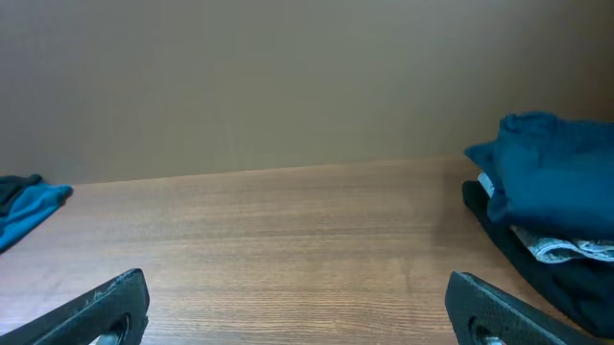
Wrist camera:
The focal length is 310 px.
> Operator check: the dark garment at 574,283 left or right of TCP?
Right, I think.
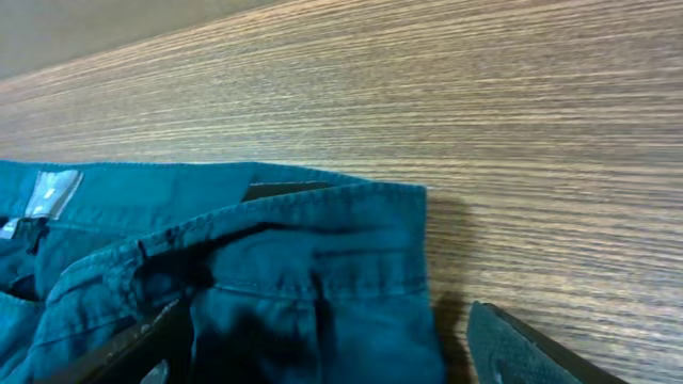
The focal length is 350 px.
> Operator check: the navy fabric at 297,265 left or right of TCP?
Left, I think.
